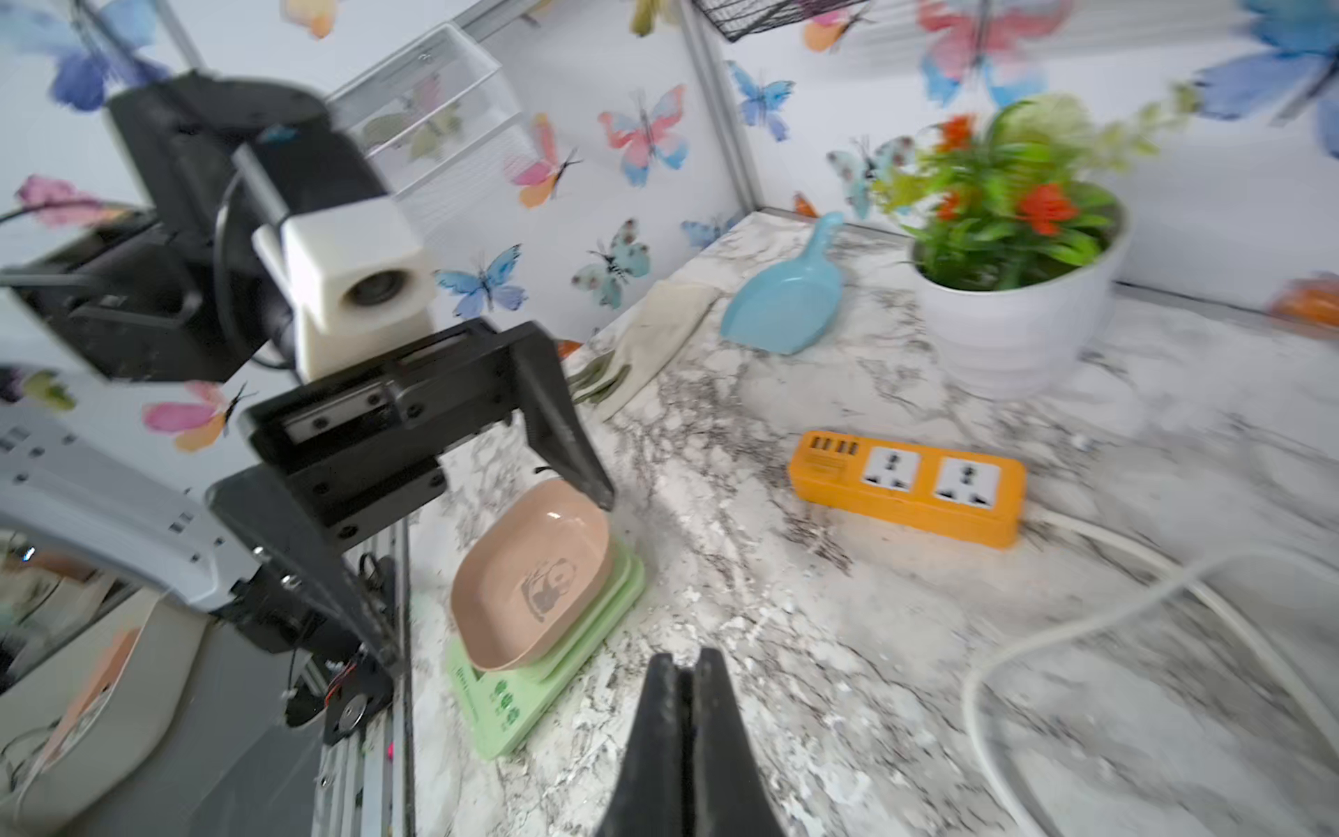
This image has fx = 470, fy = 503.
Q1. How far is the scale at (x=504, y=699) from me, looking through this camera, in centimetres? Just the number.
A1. 37.6

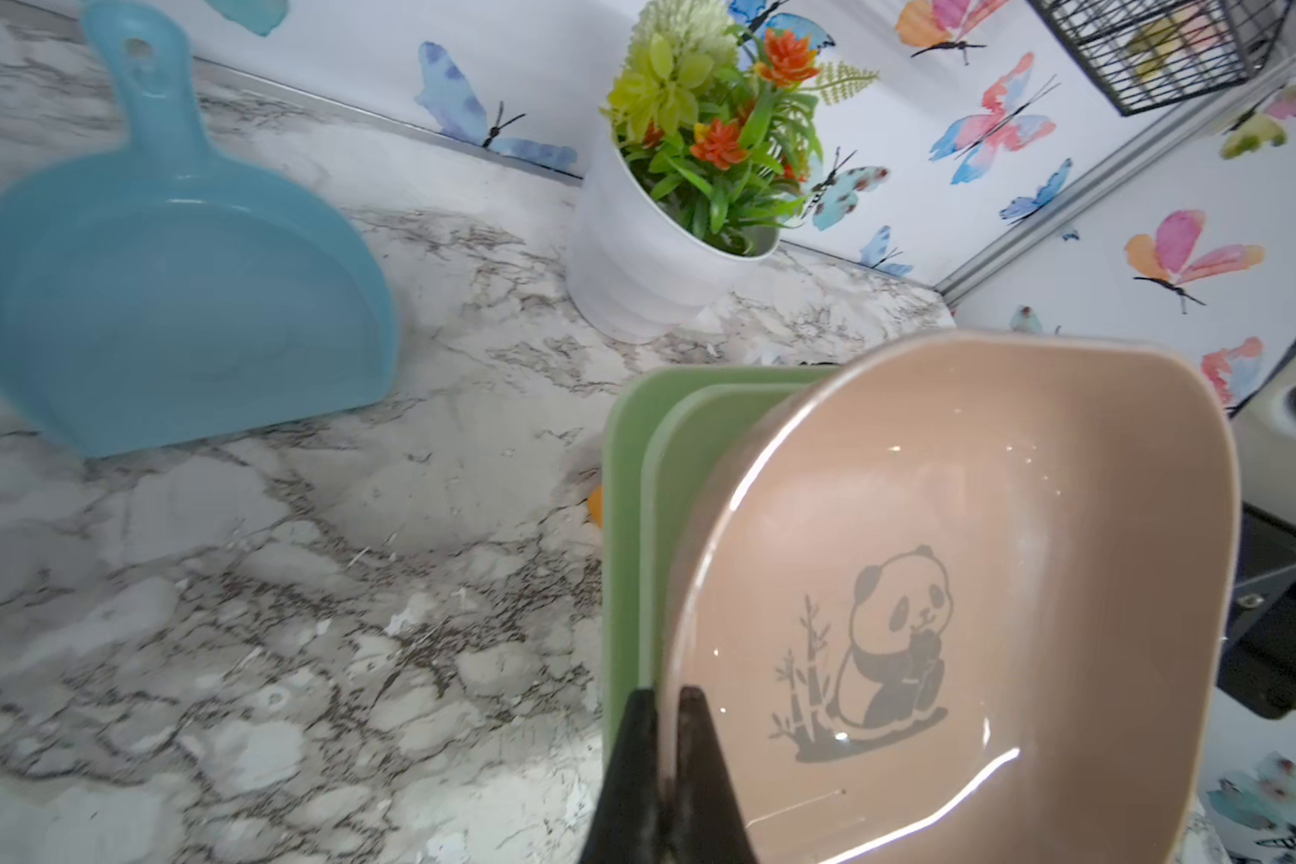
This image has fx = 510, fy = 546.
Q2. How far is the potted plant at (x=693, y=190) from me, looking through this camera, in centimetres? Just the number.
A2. 27.9

